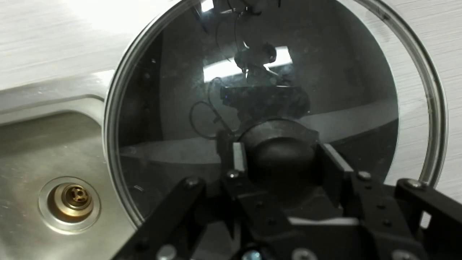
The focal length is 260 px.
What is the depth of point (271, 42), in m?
0.198
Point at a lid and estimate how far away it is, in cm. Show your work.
Pixel: (235, 64)
Edge pixels: (105, 119), (437, 74)
Size in pixels = sqrt((437 - 105)^2 + (119 - 74)^2) = 335 px
Actual size ≈ 25.4 cm
Distance = focal length * actual size / size in pixels = 260 * 25.4 / 335 = 19.7 cm
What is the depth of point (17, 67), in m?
0.295
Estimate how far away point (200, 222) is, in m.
0.118
